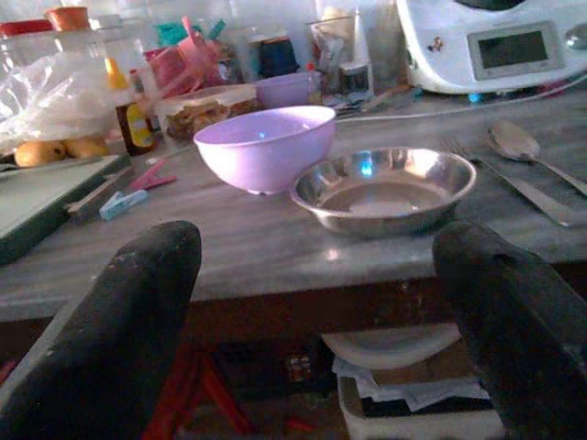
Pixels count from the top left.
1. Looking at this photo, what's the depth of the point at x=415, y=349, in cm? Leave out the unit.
68.6
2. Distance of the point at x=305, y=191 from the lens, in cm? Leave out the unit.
31.5
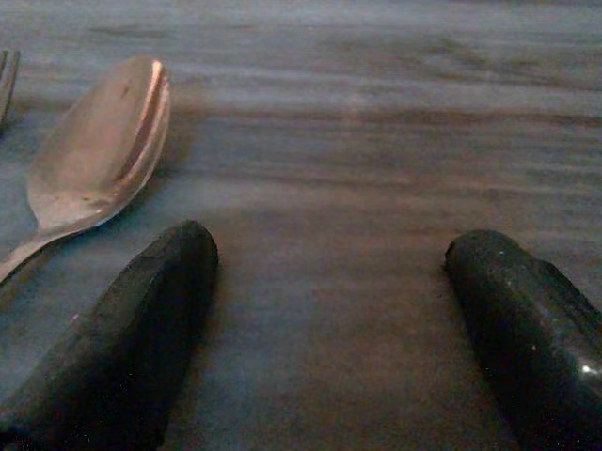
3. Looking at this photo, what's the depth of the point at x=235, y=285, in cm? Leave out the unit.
9.6
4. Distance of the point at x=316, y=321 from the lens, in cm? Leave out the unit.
9.0
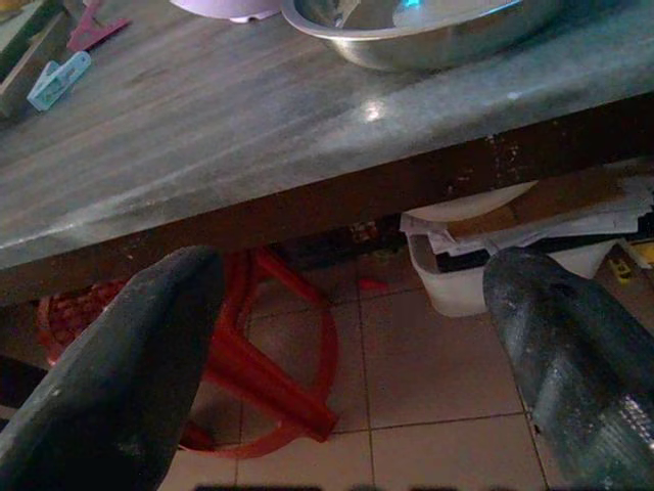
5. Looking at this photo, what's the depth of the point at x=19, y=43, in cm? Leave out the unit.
34.0
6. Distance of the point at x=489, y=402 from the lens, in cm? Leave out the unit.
74.9
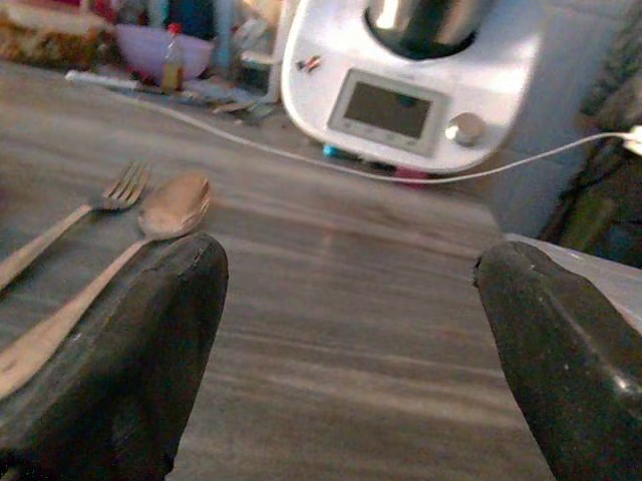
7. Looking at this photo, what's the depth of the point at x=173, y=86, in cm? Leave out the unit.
58.1
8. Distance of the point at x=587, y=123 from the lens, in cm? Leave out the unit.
60.7
